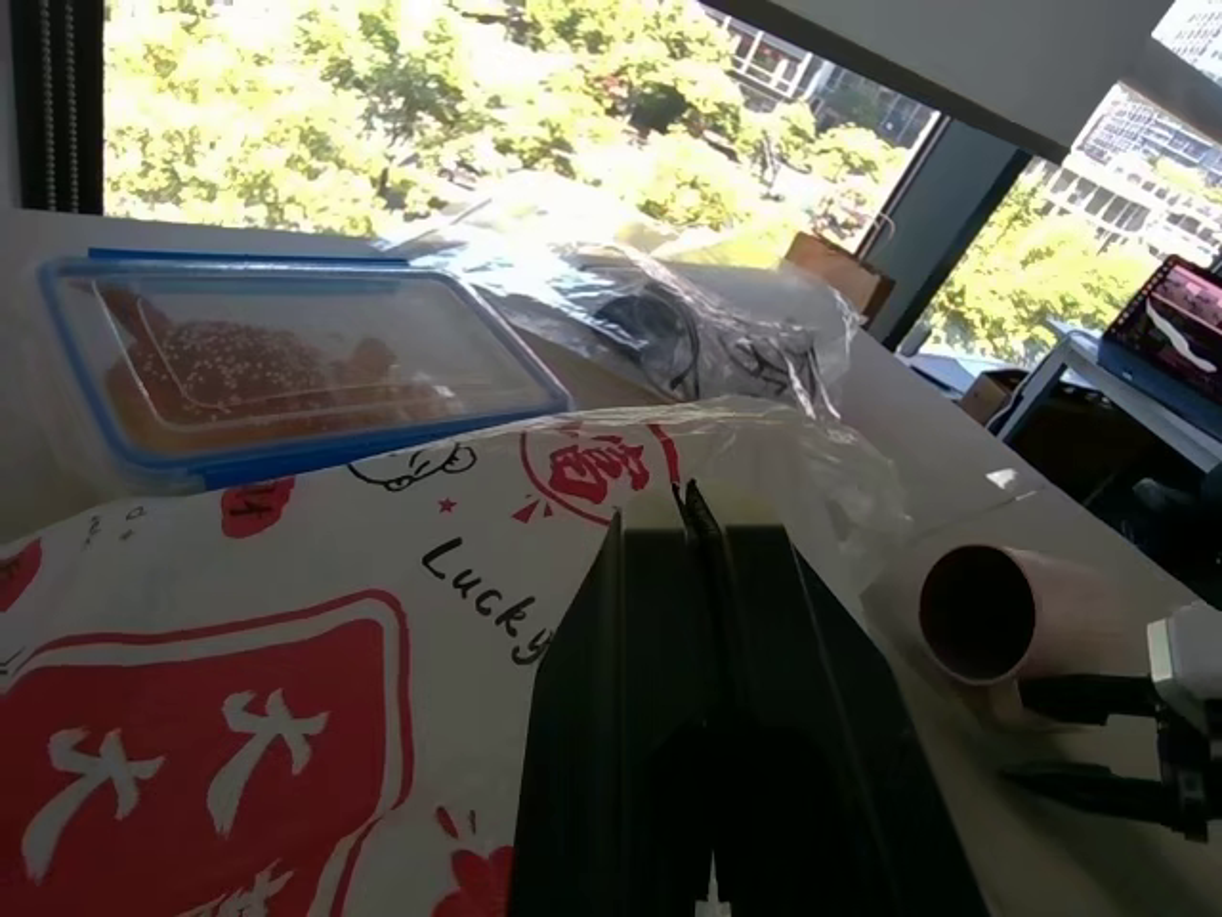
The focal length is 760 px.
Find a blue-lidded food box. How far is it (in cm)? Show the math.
Position in the image: (222, 373)
Edges: (69, 375), (550, 375)
Apparent span = 550 - 69 = 481 px
Physical span ≈ 21.0 cm
Distance = focal length * physical span / apparent span = 760 * 21.0 / 481 = 33.2 cm
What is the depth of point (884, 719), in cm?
6.1
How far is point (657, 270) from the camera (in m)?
0.66
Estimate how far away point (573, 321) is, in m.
0.56
